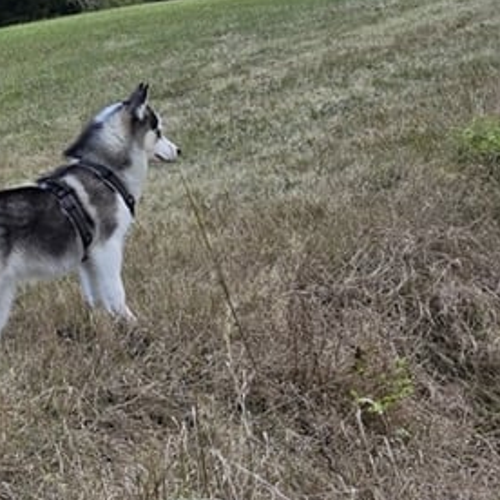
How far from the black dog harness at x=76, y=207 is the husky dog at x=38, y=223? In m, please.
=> Going straight from the husky dog at x=38, y=223 to the black dog harness at x=76, y=207 covers 0.14 m.
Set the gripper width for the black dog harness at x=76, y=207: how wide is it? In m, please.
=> From the image, the width of the black dog harness at x=76, y=207 is estimated at 0.23 m.
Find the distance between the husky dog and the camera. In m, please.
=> Measured from the camera, the husky dog is 3.41 m away.
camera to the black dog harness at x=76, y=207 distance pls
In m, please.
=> The depth of the black dog harness at x=76, y=207 is 3.46 m.
